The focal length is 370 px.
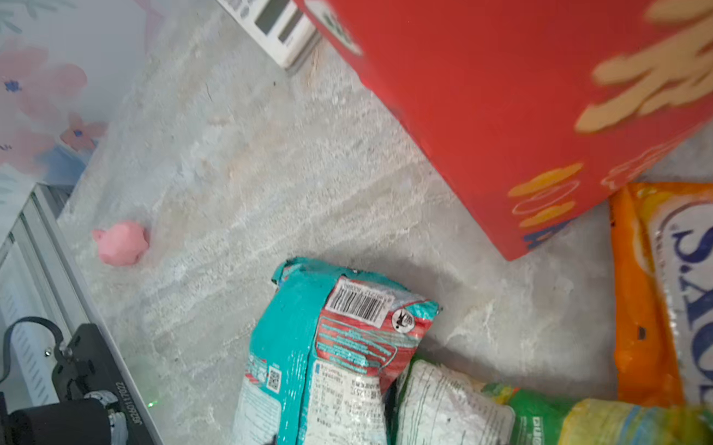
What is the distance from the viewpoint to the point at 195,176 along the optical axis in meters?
0.341

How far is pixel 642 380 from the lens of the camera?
0.466 ft

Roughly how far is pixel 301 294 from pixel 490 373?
0.115 metres

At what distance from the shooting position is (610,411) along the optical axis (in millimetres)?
133

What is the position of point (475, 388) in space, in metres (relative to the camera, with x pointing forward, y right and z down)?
(0.176, 0.061, 0.079)

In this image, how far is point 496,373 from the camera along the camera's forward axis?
18.7cm

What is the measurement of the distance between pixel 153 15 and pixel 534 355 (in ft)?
1.714

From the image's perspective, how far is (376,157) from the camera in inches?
9.93

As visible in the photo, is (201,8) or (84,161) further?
(84,161)

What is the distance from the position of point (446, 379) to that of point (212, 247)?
8.61 inches

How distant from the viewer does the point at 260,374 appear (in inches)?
8.77

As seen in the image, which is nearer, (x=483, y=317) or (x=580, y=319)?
(x=580, y=319)

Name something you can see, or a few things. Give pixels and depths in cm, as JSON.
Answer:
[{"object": "loose teal packet", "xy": [323, 382], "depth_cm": 19.1}, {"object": "green packet", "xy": [457, 439], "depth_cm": 15.5}]

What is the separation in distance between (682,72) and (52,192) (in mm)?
606

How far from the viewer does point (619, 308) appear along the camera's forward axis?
0.154m

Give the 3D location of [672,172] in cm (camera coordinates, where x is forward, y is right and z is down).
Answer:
(16.7, 15.3, -2.3)

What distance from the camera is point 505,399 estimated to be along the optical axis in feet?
0.551

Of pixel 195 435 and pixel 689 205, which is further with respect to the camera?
pixel 195 435
